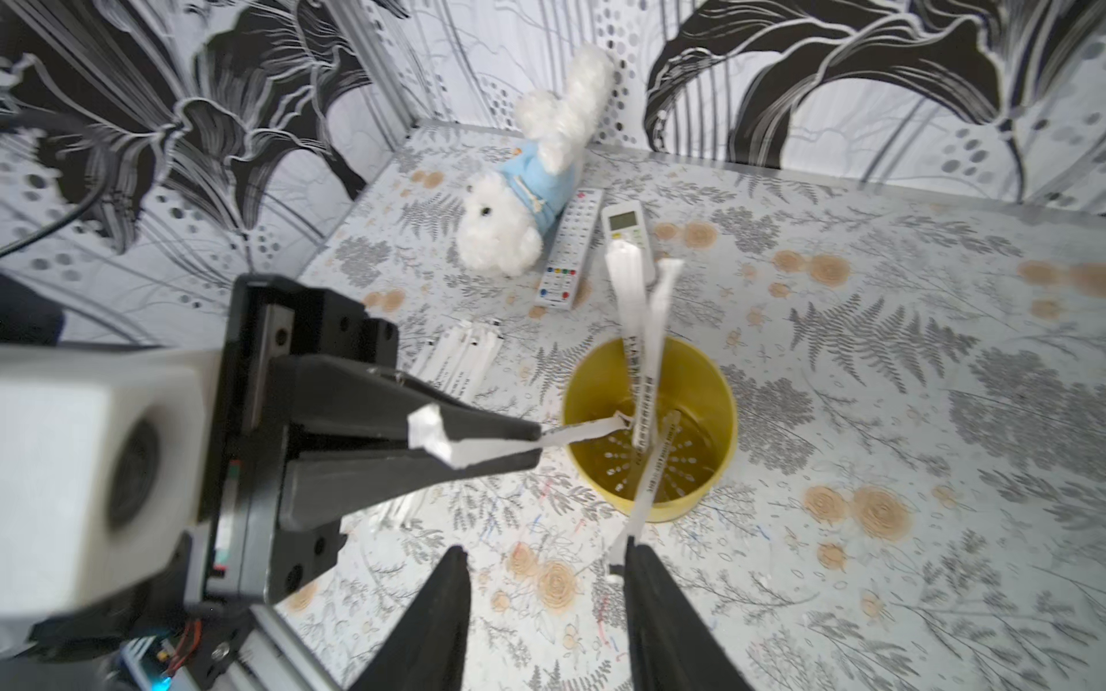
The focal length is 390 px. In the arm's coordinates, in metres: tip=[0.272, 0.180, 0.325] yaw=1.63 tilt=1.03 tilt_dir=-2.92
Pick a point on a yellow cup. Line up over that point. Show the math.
Yellow cup: pixel (693, 372)
Where the gripper would land: (634, 590)
Error right in the image ~ 0.066 m
Error up in the image ~ 0.131 m
Image right, in the arm's axes = (cos(yaw), sin(yaw)) = (cos(1.63), sin(1.63)) = (-0.059, 0.998)
Image up, in the arm's axes = (-sin(yaw), cos(yaw)) = (-0.998, -0.059)
Move = error right * image right + error up * image up = 0.066 * (-0.059, 0.998) + 0.131 * (-0.998, -0.059) = (-0.135, 0.058) m
Goal = tip + move = (0.272, 0.180) + (-0.135, 0.058) = (0.137, 0.238) m
Length of the move = sqrt((-0.135)**2 + 0.058**2) = 0.147 m
Already lined up (within 0.02 m)? 0.147 >= 0.02, so no
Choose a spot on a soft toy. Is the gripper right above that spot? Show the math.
Soft toy: pixel (516, 200)
Where the gripper would land: (634, 590)
Error right in the image ~ -0.096 m
Error up in the image ~ 0.385 m
Image right, in the arm's axes = (cos(yaw), sin(yaw)) = (cos(1.63), sin(1.63)) = (-0.059, 0.998)
Image up, in the arm's axes = (-sin(yaw), cos(yaw)) = (-0.998, -0.059)
Move = error right * image right + error up * image up = -0.096 * (-0.059, 0.998) + 0.385 * (-0.998, -0.059) = (-0.379, -0.119) m
Goal = tip + move = (0.272, 0.180) + (-0.379, -0.119) = (-0.107, 0.061) m
Length of the move = sqrt((-0.379)**2 + (-0.119)**2) = 0.397 m
Lined up (within 0.02 m)? 0.397 >= 0.02, so no
